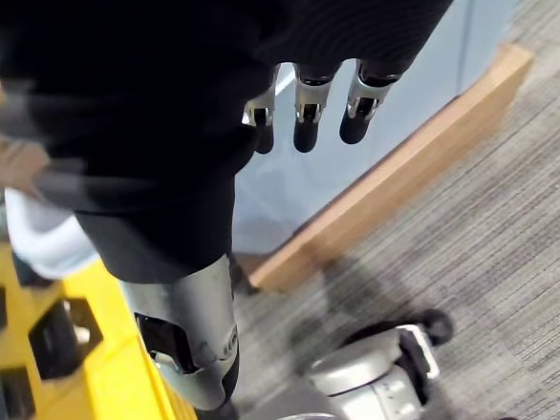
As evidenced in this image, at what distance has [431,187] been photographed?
603 millimetres

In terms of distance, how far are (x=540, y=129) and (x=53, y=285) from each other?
1016 millimetres

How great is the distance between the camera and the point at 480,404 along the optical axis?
483mm

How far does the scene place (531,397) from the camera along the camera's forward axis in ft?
1.519

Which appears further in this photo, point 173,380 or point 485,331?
point 485,331

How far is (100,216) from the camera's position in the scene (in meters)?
0.052

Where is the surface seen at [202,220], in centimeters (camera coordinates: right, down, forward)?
(-1.6, 0.2, 5.8)

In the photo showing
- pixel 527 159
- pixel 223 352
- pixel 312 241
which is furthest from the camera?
pixel 527 159

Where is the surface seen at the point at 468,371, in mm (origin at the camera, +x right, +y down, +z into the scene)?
(319, 275, 500)

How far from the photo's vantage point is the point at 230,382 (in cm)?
8.6

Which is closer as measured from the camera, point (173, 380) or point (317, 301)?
point (173, 380)

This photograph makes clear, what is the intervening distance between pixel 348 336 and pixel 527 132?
1.713 feet

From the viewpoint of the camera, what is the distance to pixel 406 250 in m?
0.588

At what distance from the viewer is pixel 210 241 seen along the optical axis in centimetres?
6.2

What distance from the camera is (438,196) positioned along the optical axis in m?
0.595

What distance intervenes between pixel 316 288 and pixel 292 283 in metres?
0.075

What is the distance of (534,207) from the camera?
1.751 ft

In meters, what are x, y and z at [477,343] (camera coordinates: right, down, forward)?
(0.337, 0.228, 0.508)

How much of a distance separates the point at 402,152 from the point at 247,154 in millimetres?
414

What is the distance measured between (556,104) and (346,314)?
1.861 feet

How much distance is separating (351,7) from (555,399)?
66.4 cm

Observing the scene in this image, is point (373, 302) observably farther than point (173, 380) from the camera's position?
Yes

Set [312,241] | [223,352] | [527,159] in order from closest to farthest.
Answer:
[223,352]
[312,241]
[527,159]
